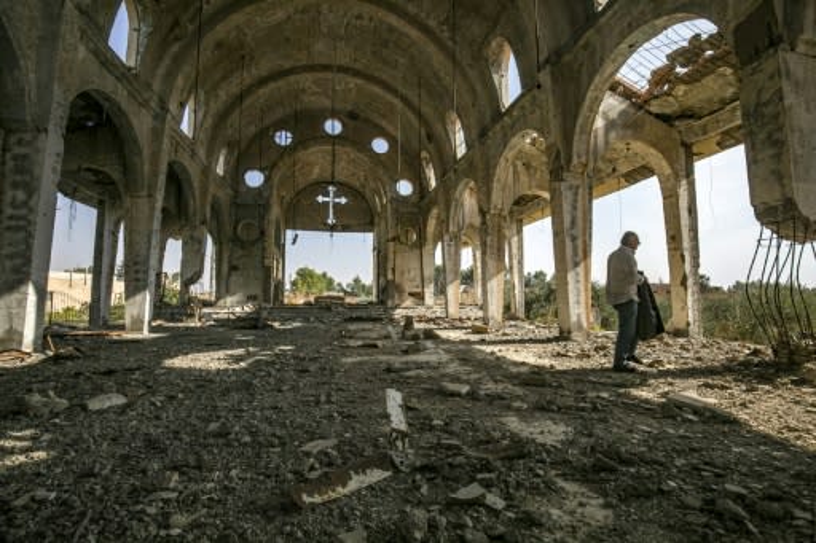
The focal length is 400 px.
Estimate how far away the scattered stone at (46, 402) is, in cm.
315.8
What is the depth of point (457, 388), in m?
3.811
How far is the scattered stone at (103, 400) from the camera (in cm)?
332.8
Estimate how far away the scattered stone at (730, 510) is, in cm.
170.1
